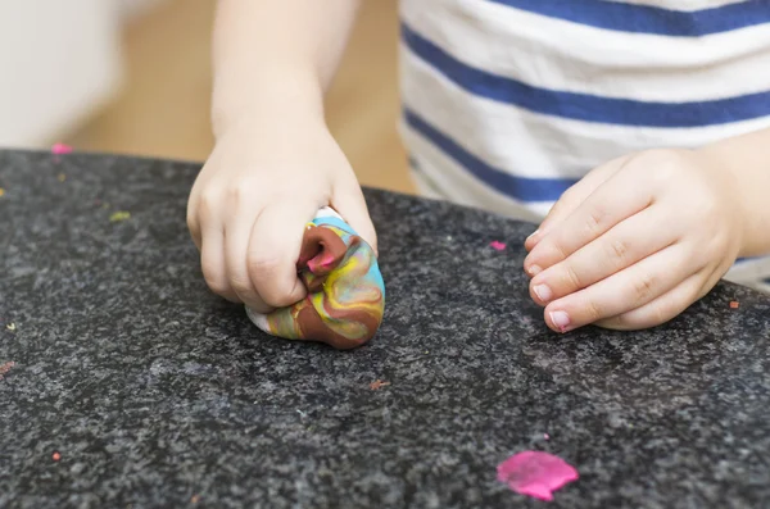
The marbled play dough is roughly 0.057 m across.
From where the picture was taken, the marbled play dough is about 0.556 m away.
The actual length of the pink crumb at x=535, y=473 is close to 0.029 m.
